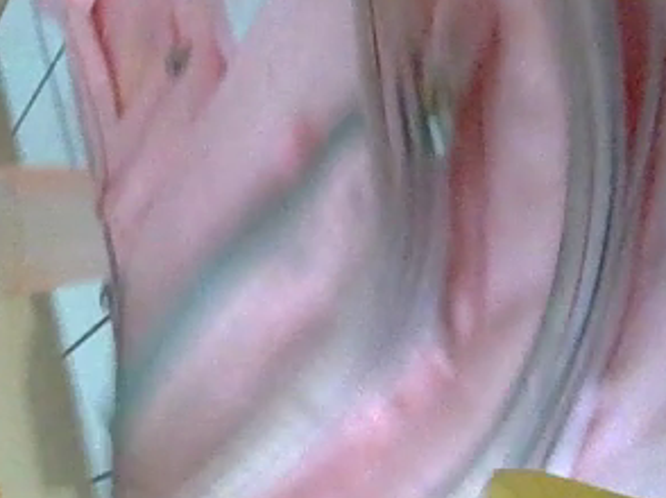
Is the camera closer to point (x=55, y=370) than to point (x=75, y=130)? Write 1 for yes and 0 for no.
0
Is the camera closer to point (x=216, y=78) than to point (x=7, y=483)? Write 1 for yes and 0 for no.
1
Is the camera closer to point (x=37, y=408) than to point (x=166, y=440)? Write 1 for yes and 0 for no.
0
Estimate depth: point (x=96, y=358). Measure in cm. Leave out the unit.
65.2
